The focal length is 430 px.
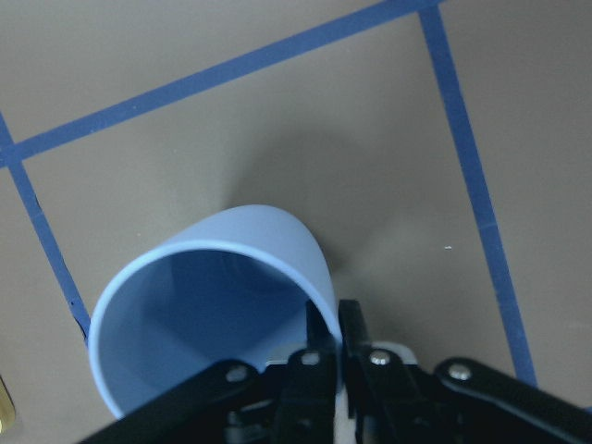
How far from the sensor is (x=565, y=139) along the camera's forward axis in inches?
8.25

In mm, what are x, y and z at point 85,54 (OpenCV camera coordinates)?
(-115, -87, 227)

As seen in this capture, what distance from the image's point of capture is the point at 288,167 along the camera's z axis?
22.8 cm

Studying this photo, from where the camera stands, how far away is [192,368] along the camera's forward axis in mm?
170

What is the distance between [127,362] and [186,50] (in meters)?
0.15

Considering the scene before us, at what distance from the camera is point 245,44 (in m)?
0.22

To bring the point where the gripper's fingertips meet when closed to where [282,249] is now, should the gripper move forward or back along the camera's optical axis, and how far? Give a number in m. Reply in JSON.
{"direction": "back", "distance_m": 0.019}

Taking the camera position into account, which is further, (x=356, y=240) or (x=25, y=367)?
(x=25, y=367)

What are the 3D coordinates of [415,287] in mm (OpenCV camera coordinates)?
(61, 36, 235)

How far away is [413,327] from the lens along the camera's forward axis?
0.791 feet

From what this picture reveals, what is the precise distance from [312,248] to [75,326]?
6.70 inches

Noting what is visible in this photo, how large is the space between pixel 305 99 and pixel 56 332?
0.685 ft

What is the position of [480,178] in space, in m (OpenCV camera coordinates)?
(0.089, -0.021, 0.218)

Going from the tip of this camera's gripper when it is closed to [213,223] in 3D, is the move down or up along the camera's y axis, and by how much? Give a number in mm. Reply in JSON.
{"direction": "up", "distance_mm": 37}

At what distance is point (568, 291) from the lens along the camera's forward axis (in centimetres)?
22.6

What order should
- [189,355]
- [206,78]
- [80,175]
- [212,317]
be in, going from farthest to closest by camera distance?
[80,175] > [206,78] > [212,317] > [189,355]

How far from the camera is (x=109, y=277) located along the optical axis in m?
0.26

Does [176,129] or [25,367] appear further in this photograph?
[25,367]

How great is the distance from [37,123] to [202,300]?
0.459 feet

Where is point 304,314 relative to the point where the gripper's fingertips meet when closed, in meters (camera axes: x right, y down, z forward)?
(-0.011, 0.007, 0.053)

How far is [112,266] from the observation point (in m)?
0.25

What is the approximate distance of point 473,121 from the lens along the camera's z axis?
0.21 metres

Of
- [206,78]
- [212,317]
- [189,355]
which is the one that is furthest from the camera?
[206,78]

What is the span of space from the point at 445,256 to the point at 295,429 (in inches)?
6.66

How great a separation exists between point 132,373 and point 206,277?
0.07 m

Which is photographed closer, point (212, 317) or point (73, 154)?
point (212, 317)

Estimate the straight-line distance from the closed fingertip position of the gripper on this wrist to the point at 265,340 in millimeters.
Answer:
51
